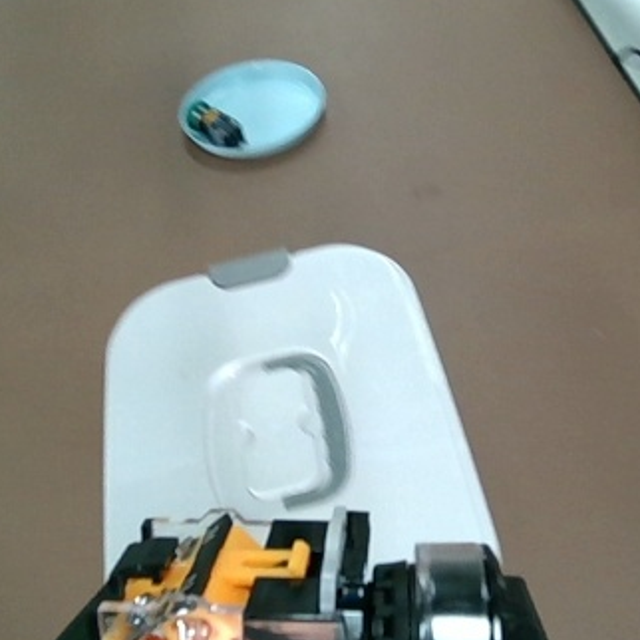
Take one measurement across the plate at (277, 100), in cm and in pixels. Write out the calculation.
Real size ≈ 18.9 cm
Edge pixels: (179, 109), (322, 109)
Size in pixels = 322 − 179 = 143 px
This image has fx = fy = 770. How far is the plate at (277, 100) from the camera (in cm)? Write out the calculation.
Depth = focal length × real size ÷ size in pixels = 770 × 18.9 ÷ 143 = 101.8 cm
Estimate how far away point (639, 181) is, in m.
0.87
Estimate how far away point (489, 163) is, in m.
0.91
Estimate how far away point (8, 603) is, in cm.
62.6
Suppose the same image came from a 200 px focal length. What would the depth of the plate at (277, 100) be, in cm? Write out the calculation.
Depth = focal length × real size ÷ size in pixels = 200 × 18.9 ÷ 143 = 26.4 cm
